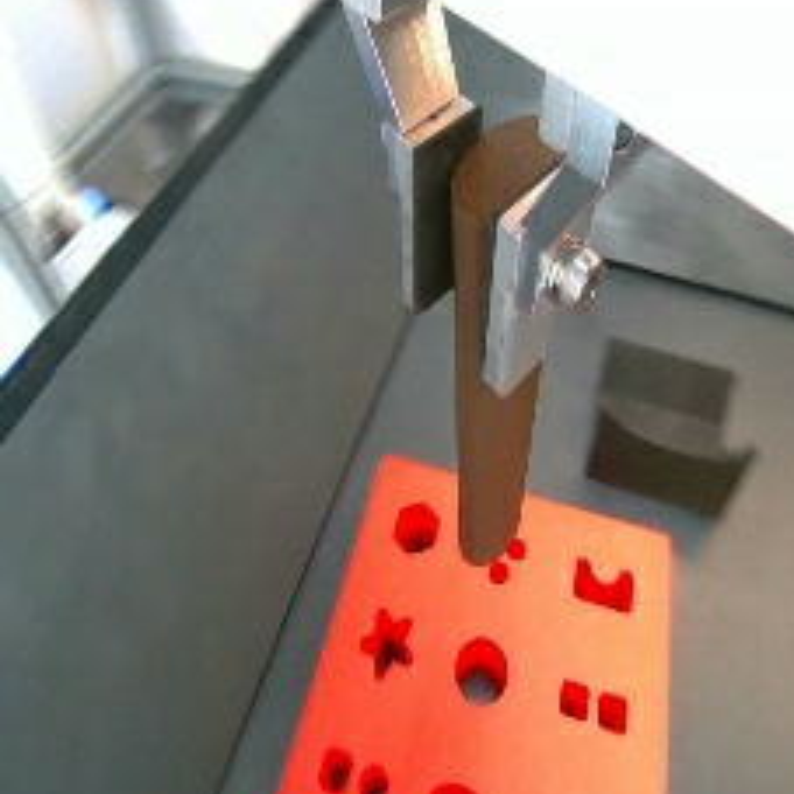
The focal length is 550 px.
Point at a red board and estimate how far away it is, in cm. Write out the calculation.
Position in the image: (557, 645)
Edges: (319, 665), (665, 672)
Span in pixels = sqrt((665 - 319)**2 + (672 - 665)**2) = 346 px
True span ~ 23.3 cm
Distance from the camera = focal length * true span / span in pixels = 550 * 23.3 / 346 = 37.0 cm
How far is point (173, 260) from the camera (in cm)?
41.6
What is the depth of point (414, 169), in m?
0.126
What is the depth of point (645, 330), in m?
0.582
